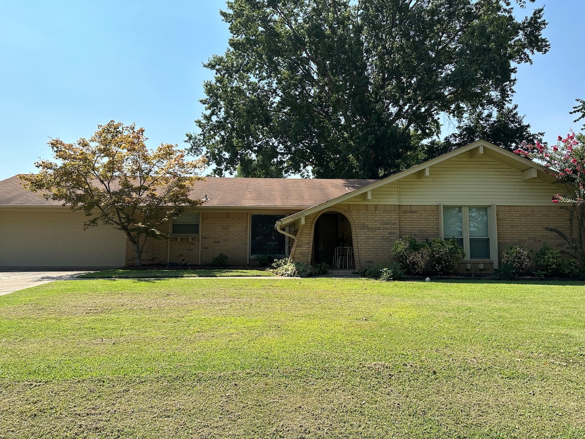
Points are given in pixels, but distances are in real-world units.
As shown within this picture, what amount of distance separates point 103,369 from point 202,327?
5.14ft

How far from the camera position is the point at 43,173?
42.2 feet

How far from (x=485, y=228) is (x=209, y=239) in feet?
34.0

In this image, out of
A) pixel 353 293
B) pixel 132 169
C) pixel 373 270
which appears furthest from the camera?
pixel 132 169

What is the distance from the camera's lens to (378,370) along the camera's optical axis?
12.8 ft

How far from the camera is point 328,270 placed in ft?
42.5

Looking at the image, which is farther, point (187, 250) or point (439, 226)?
point (187, 250)

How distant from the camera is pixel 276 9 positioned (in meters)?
26.5

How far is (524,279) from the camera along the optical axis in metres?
11.4

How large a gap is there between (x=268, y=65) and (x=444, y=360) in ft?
86.4

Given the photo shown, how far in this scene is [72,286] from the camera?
8836mm

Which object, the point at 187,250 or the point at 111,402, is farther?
the point at 187,250

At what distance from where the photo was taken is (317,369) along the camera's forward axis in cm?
390

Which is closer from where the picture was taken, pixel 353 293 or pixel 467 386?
pixel 467 386

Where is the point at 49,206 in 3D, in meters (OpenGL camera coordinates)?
(-9.44, 0.52, -14.75)

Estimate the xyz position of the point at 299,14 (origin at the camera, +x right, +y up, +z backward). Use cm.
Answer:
(47, 1468, -2722)

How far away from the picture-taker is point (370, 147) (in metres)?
25.0

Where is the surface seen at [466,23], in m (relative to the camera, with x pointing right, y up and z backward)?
(11.99, 13.53, -26.14)

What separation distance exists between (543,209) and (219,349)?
42.5 feet

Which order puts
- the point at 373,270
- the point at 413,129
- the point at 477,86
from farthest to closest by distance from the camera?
the point at 413,129, the point at 477,86, the point at 373,270

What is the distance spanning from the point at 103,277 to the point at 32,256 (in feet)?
22.6

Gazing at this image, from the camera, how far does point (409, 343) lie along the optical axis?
4660mm

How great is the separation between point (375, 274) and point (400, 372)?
25.1 ft
